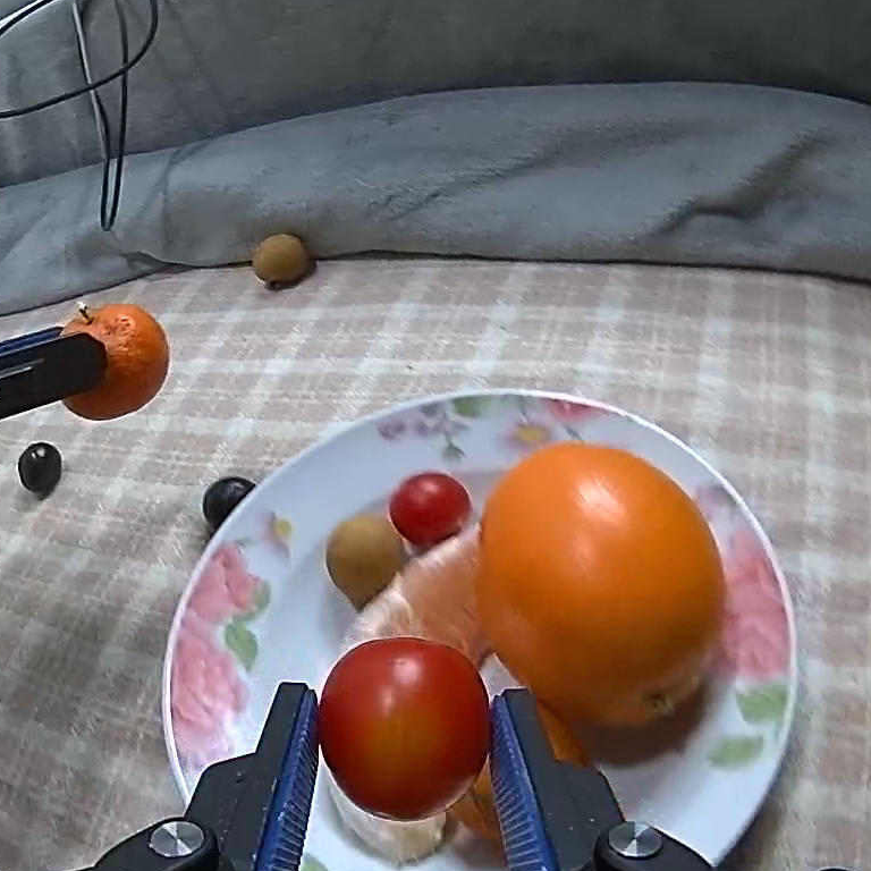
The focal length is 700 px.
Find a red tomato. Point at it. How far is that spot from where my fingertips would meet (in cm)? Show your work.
Where the fingertips would meet: pixel (401, 722), depth ≈ 12.9 cm
Red tomato: pixel (406, 712), depth ≈ 11.2 cm
Forward = object depth − fingertip depth = 11.2 − 12.9 = -1.7 cm
Right of the fingertips ≈ 0.1 cm
Down from the fingertips ≈ -0.7 cm
Straight-line distance = √(forward² + right² + down²) = √((-1.7)² + 0.1² + (-0.7)²) = 1.8 cm
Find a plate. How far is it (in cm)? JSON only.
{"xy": [262, 615], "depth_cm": 21.9}
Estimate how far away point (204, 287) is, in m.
0.387
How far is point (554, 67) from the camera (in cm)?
28.5
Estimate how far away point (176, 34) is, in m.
0.316
